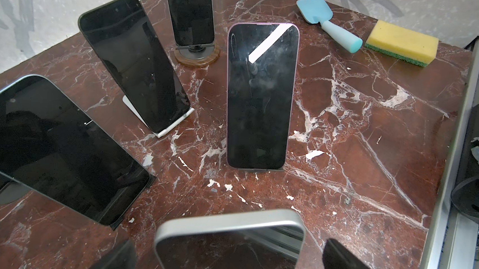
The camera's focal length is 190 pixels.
Tracing a straight line with your finger from the phone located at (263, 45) toward the yellow sponge, do you move left or right?
right

Which way would you flick the phone, right or left from the camera's view, to widen its gap to the yellow sponge?
left

Would an on-camera flash light the phone more strongly than the yellow sponge?
yes

Suppose a sound pulse were emitted from the camera. Which would it hit sooner, the phone or the yellow sponge?
the phone

